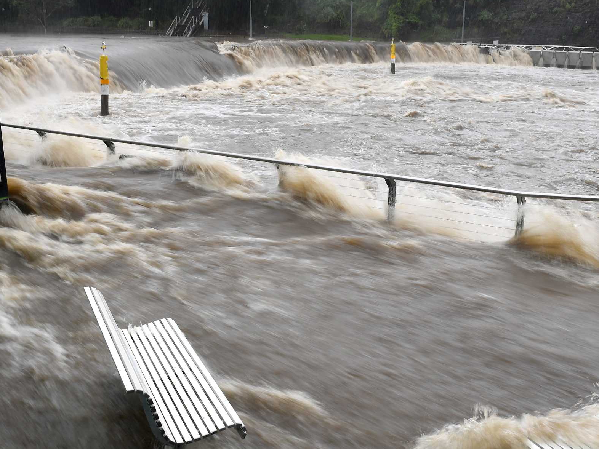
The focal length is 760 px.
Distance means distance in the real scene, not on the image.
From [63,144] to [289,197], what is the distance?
485 cm

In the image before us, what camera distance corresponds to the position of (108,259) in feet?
26.6

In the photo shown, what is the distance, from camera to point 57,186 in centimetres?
1031

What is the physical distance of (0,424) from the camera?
4.57 m

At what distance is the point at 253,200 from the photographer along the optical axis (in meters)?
10.9

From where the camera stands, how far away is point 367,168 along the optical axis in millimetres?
15707

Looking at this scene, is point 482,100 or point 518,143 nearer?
point 518,143

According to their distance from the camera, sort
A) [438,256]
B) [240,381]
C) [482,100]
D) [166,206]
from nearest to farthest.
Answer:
[240,381], [438,256], [166,206], [482,100]

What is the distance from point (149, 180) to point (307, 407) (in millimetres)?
7485

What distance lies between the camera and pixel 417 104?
2784 cm

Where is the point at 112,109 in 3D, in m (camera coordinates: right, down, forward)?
(-5.82, -3.59, 24.05)

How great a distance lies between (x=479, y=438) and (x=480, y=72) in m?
43.4

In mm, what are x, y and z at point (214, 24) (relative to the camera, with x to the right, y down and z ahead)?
(-8507, -20138, 77541)

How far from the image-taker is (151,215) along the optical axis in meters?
9.94

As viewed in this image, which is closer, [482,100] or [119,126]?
[119,126]

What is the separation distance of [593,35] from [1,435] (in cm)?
7584

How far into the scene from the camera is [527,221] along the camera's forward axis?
9.72m

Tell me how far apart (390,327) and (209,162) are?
20.9ft

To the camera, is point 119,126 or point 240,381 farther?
point 119,126

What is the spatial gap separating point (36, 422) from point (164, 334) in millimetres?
1095

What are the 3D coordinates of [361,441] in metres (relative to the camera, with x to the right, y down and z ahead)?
(0.39, 1.36, 4.65)

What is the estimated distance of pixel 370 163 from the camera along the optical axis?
16.7 meters

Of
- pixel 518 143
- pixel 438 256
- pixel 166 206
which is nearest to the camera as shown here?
pixel 438 256
